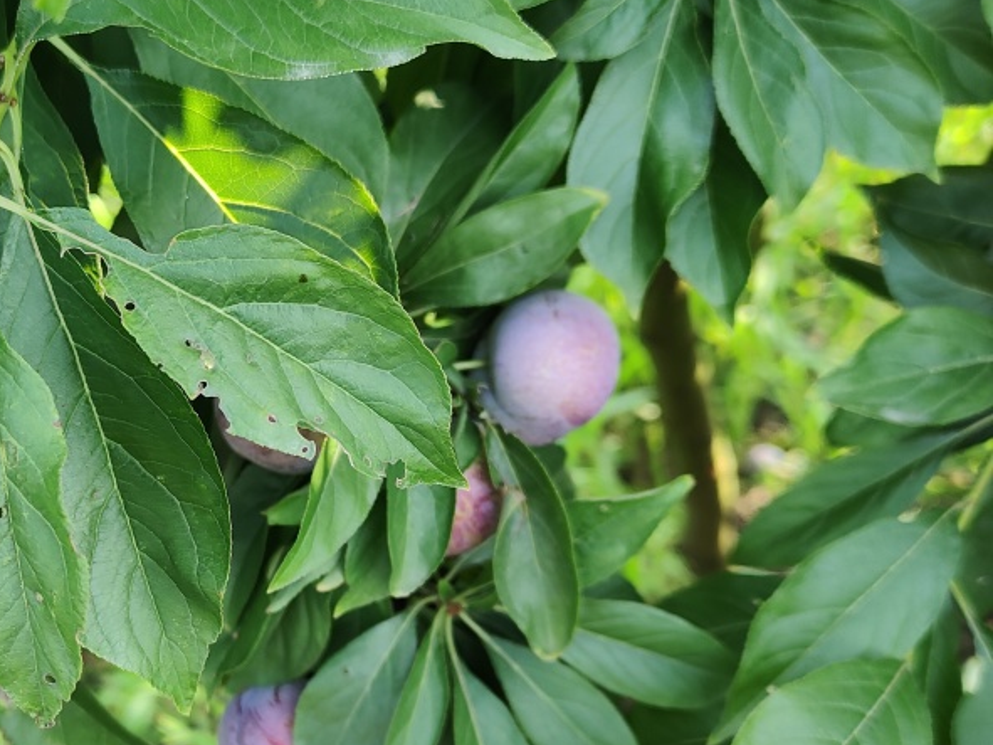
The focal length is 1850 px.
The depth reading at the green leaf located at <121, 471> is 16 in.
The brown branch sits 29 in from the camera.
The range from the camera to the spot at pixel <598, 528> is 19 in.
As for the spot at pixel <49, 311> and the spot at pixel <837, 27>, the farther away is the spot at pixel <837, 27>.
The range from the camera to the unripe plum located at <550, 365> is 18 in.
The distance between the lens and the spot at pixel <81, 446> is 16 in.
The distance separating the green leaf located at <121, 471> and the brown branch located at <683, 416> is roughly 16 in.
